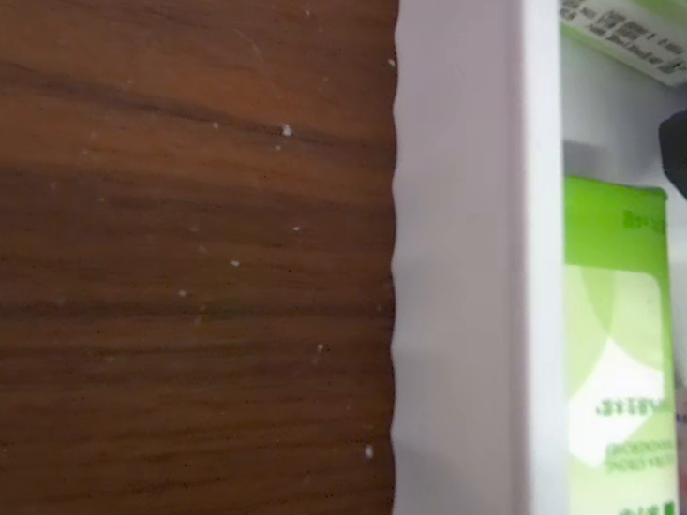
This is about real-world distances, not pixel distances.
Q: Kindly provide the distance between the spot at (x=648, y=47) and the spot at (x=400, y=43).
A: 7 cm
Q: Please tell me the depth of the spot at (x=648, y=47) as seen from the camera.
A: 15 cm
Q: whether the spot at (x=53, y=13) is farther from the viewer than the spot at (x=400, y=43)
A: no
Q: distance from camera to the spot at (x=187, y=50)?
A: 13 cm
